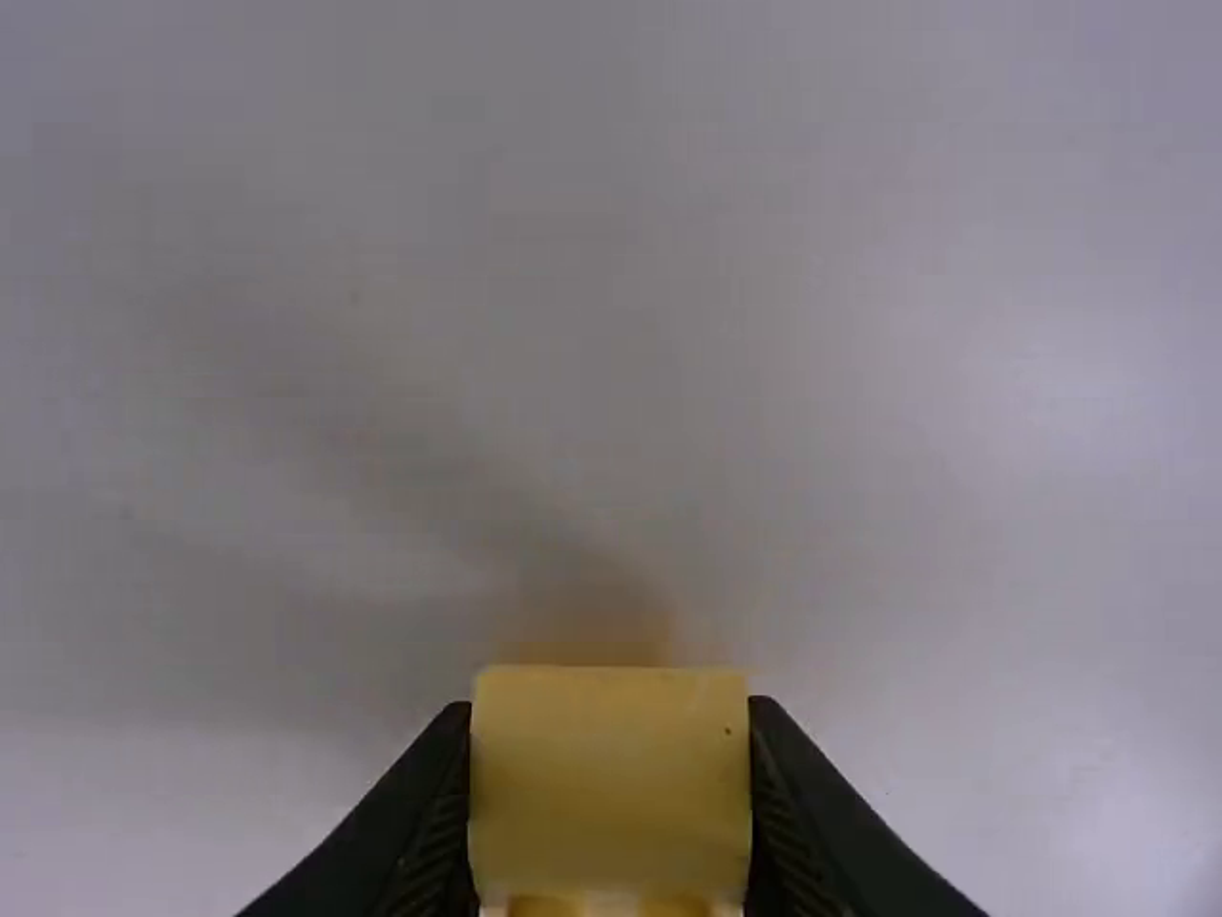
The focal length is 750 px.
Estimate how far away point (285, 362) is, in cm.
8.5
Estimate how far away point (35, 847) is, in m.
0.109
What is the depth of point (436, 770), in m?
0.080
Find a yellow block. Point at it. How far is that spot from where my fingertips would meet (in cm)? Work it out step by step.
Where the fingertips would meet: at (618, 742), depth ≈ 9.5 cm
Yellow block: at (575, 816), depth ≈ 6.4 cm
Ahead = object depth - fingertip depth = 6.4 - 9.5 = -3.1 cm
Right of the fingertips ≈ -0.4 cm
Down from the fingertips ≈ -0.5 cm
Distance = √(ahead² + right² + down²) = √((-3.1)² + (-0.4)² + (-0.5)²) = 3.2 cm
